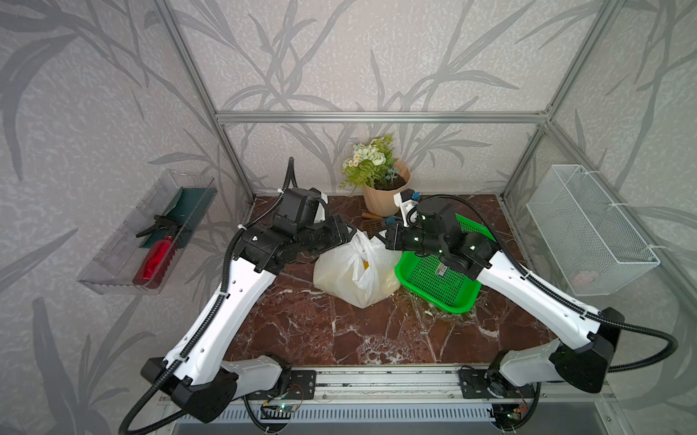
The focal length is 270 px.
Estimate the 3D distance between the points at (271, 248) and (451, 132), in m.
0.868
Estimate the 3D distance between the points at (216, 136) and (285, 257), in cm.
77.6
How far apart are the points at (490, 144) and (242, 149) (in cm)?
100.1
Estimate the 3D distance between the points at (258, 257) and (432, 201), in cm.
34.2
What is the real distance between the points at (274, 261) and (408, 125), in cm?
77.7
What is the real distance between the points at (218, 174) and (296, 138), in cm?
32.7
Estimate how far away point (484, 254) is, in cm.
50.4
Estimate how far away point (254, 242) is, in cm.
43.7
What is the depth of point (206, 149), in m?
0.943
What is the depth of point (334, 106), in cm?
95.1
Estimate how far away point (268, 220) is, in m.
1.143
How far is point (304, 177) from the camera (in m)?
1.202
